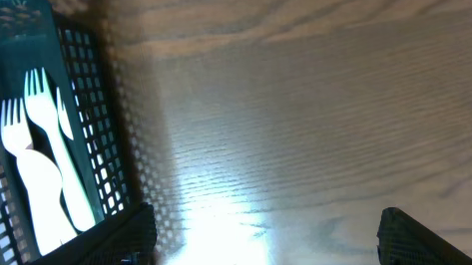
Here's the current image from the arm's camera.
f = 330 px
the white handle at (78, 203) side relative to gripper (left/right) = Left
the white fork at (40, 104) side relative to gripper (left/right) = Left
